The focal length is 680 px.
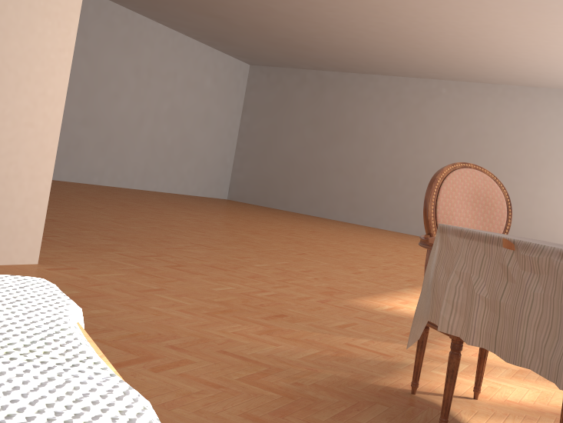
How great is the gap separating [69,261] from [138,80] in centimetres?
1210

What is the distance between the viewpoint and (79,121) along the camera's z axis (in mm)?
14424

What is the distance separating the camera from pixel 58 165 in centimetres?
1413

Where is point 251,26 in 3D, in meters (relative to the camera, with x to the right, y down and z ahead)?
(-0.66, -4.04, 14.77)

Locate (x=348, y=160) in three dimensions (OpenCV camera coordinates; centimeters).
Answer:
(180, -137, 1827)

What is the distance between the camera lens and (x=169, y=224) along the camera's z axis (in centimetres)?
836

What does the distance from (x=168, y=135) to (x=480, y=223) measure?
15.0 metres

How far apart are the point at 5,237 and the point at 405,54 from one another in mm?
12445

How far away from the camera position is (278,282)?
5.02 m

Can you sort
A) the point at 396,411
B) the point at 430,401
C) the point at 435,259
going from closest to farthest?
the point at 435,259 < the point at 396,411 < the point at 430,401

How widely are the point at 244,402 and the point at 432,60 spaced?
548 inches

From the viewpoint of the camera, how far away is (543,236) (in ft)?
52.2

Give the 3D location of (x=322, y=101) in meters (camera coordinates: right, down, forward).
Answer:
(1.14, -3.04, 18.70)

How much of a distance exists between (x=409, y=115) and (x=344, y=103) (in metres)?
1.88

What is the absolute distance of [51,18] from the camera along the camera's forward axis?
3843 millimetres

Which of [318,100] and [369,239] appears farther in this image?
[318,100]

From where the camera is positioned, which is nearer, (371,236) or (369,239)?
(369,239)

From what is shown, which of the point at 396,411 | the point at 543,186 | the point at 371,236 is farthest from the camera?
the point at 543,186

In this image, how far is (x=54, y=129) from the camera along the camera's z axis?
4008 millimetres

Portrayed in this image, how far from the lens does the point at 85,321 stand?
2.91 m

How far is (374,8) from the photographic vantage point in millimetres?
11773

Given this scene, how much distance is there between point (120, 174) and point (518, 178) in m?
9.38

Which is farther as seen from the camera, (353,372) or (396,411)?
(353,372)
